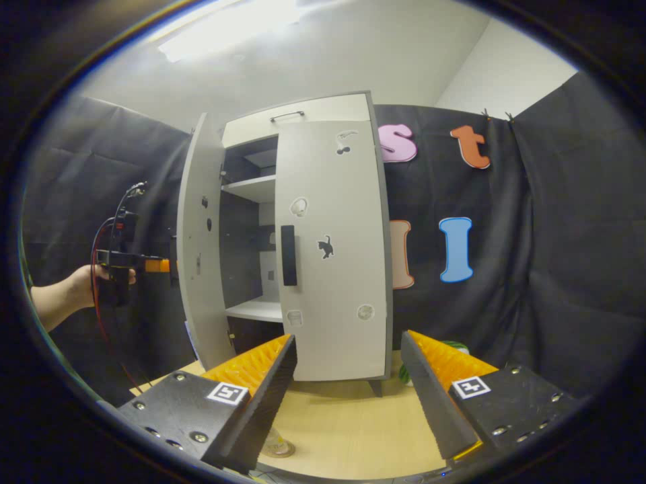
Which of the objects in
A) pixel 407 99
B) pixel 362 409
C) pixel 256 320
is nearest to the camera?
pixel 362 409

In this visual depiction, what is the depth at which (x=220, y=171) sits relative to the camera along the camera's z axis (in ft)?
2.00

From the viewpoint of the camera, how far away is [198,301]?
493mm

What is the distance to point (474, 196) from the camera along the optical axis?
774mm

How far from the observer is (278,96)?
1876mm

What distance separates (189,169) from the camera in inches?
18.57

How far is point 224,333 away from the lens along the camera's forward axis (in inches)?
22.84

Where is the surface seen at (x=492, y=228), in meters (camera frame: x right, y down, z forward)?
(0.756, -0.077, 0.752)

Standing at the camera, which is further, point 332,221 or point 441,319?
point 441,319

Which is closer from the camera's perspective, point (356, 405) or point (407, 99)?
point (356, 405)

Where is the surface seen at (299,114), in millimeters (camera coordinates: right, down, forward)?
(-85, -462, 578)

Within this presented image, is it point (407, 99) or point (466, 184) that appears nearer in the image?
point (466, 184)

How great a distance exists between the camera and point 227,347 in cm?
58.1

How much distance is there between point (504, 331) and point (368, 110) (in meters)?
1.26

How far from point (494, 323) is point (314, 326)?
89.8 centimetres

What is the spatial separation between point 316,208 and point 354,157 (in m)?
0.19

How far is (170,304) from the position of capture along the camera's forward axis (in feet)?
2.58

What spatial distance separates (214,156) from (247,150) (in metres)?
0.14

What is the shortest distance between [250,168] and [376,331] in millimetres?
797

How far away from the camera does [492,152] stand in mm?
744

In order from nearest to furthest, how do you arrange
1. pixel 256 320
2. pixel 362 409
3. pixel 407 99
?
pixel 362 409 → pixel 256 320 → pixel 407 99

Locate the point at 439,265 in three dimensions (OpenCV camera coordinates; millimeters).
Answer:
(487, 110, 811)

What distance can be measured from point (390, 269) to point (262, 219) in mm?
595
